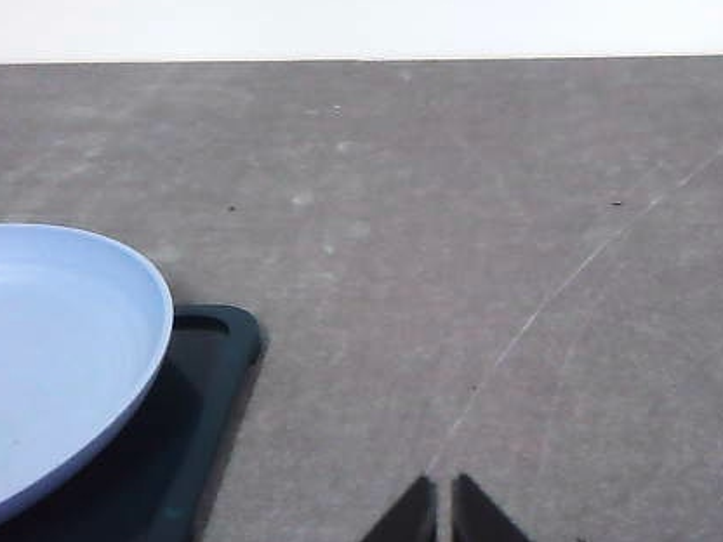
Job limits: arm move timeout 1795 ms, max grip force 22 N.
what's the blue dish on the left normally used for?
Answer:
Holding or serving food
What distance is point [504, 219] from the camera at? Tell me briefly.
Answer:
Maybe 44.7 cm.
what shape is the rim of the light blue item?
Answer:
Round, curved edge
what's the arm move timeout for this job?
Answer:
The arm move timeout is 1795 ms.
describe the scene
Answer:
A worn grey-brown surface fills most of the view, with a long pale scratch on the right and some light marks and dark specks. On the left, a pale blue dish sits over a dark, flat item with rounded corners, both cut off by the frame. Dark gripper tips show at the bottom edge, and there's a white strip along the top.
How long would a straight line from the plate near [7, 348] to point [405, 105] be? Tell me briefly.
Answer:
Straight line: 36.4 cm.
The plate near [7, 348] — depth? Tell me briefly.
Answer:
35.2 cm from the camera.
